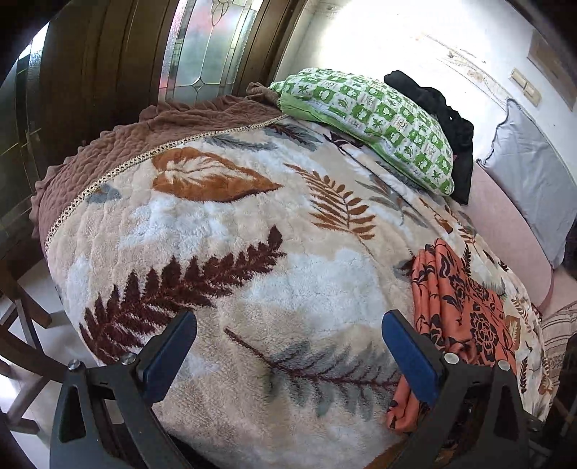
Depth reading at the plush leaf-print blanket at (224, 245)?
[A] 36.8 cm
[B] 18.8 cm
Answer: B
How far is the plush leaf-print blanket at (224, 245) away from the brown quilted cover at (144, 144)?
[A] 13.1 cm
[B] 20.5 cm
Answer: B
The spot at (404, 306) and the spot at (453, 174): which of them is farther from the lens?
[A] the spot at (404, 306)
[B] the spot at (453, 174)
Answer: B
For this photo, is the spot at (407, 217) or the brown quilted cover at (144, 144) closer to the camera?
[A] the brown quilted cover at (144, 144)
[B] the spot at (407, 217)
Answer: A
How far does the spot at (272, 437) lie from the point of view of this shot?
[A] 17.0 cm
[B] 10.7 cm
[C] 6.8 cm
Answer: B
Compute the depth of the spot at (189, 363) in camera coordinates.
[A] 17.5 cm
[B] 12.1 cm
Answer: B
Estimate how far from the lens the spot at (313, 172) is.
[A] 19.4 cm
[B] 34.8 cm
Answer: B
